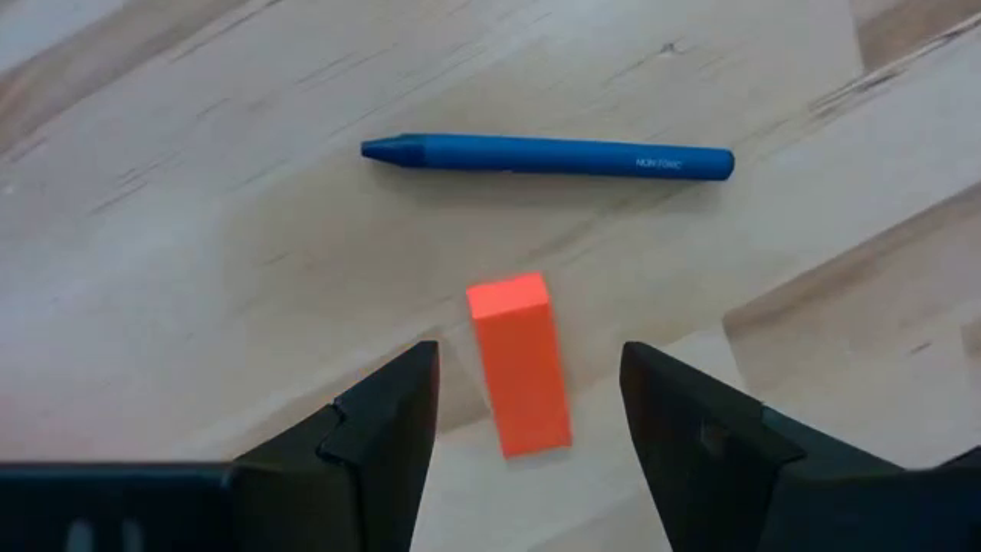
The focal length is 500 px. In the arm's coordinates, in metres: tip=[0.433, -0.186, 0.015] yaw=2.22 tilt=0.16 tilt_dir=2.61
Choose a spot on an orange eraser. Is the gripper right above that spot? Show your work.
Orange eraser: at (518, 365)
Where the gripper would land: (519, 329)
Gap right in the image ~ 0.000 m
Gap up in the image ~ -0.010 m
Image right, in the arm's axes = (cos(yaw), sin(yaw)) = (cos(2.22), sin(2.22)) = (-0.605, 0.797)
Image up, in the arm's axes = (-sin(yaw), cos(yaw)) = (-0.797, -0.605)
Move = gap right * image right + gap up * image up = 0.000 * (-0.605, 0.797) + (-0.010) * (-0.797, -0.605) = (0.008, 0.006) m
Target = tip + move = (0.433, -0.186) + (0.008, 0.006) = (0.441, -0.180) m
Distance to move = sqrt(0.008**2 + 0.006**2) = 0.010 m
Lined up (within 0.02 m)? 0.010 < 0.02, so yes
